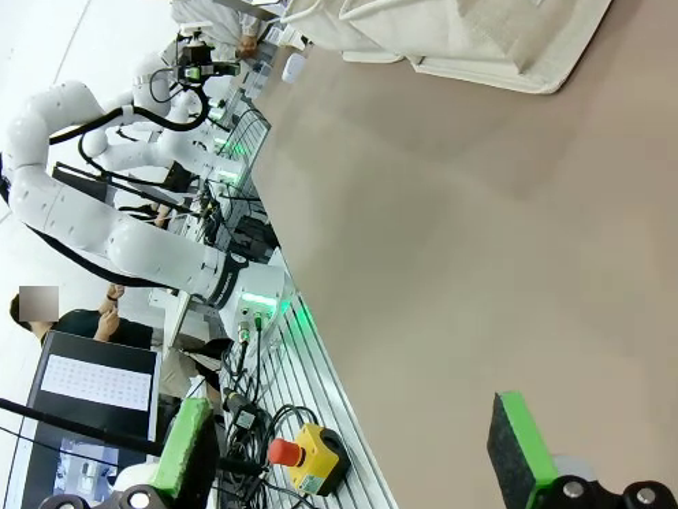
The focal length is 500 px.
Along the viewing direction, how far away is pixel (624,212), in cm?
approximately 26 cm
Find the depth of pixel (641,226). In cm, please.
approximately 24 cm
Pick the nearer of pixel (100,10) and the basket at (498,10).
the basket at (498,10)
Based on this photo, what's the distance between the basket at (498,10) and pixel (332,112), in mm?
approximately 516 mm
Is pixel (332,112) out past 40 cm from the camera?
yes
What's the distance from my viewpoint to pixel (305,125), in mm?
approximately 914 mm
